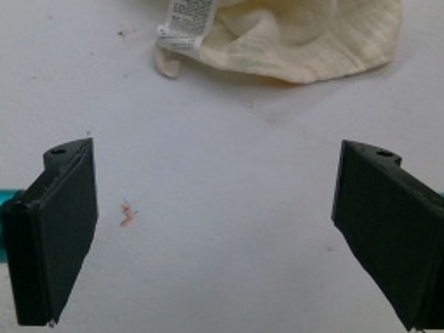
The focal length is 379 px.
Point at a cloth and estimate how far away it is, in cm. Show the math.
Position in the image: (298, 11)
Edges: (168, 10), (401, 10)
Span in the image = 401 - 168 = 233 px
Real span ≈ 14.4 cm
Depth = focal length * real span / span in the image = 379 * 14.4 / 233 = 23.4 cm
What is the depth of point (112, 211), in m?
0.170
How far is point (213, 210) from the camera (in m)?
0.171
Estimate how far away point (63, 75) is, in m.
0.229
